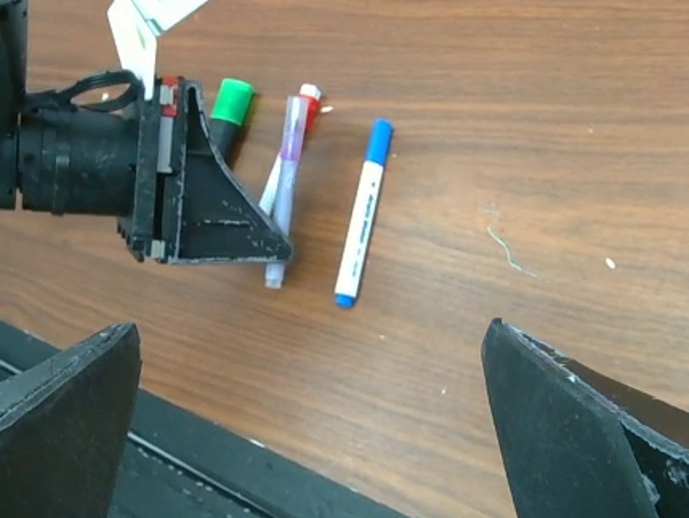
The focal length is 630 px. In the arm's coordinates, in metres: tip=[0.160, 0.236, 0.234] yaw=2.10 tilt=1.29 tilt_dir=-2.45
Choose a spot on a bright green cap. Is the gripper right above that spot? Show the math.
Bright green cap: at (234, 92)
Going straight down, the gripper lands at: (515, 429)
Offset right in the picture ≈ -0.168 m
Offset up in the picture ≈ 0.245 m
Picture right, in the arm's axes = (cos(yaw), sin(yaw)) = (cos(2.10), sin(2.10)) = (-0.505, 0.863)
Picture up, in the arm's axes = (-sin(yaw), cos(yaw)) = (-0.863, -0.505)
Move = offset right × picture right + offset up × picture up = -0.168 × (-0.505, 0.863) + 0.245 × (-0.863, -0.505) = (-0.127, -0.269) m
New position = tip + move = (0.160, 0.236) + (-0.127, -0.269) = (0.033, -0.033) m
Length of the move = √((-0.127)² + (-0.269)²) = 0.297 m
Lined up (within 0.02 m)? 0.297 ≥ 0.02, so no
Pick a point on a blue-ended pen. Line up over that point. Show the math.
Blue-ended pen: at (359, 230)
Going straight down, the gripper lands at: (515, 429)
Offset right in the picture ≈ -0.079 m
Offset up in the picture ≈ 0.124 m
Picture right, in the arm's axes = (cos(yaw), sin(yaw)) = (cos(2.10), sin(2.10)) = (-0.505, 0.863)
Picture up, in the arm's axes = (-sin(yaw), cos(yaw)) = (-0.863, -0.505)
Move = offset right × picture right + offset up × picture up = -0.079 × (-0.505, 0.863) + 0.124 × (-0.863, -0.505) = (-0.067, -0.131) m
New position = tip + move = (0.160, 0.236) + (-0.067, -0.131) = (0.093, 0.105) m
Length of the move = √((-0.067)² + (-0.131)²) = 0.147 m
Lined up already (within 0.02 m)? 0.147 ≥ 0.02, so no
